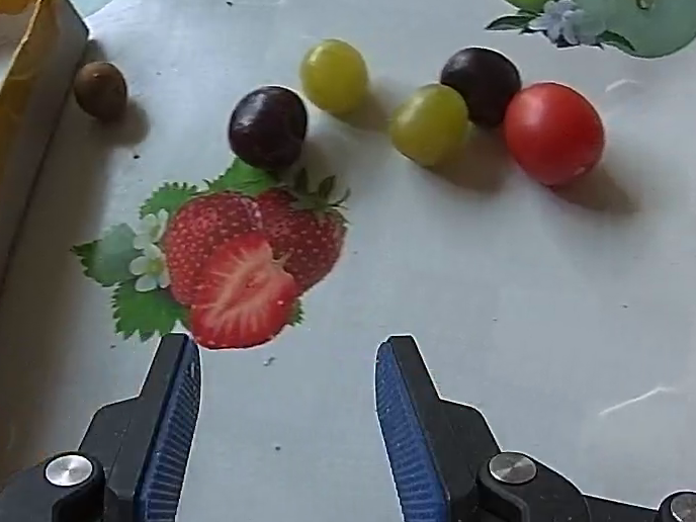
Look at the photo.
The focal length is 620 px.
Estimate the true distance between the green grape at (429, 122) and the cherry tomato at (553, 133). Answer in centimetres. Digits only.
3.8
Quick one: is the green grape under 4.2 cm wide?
Yes
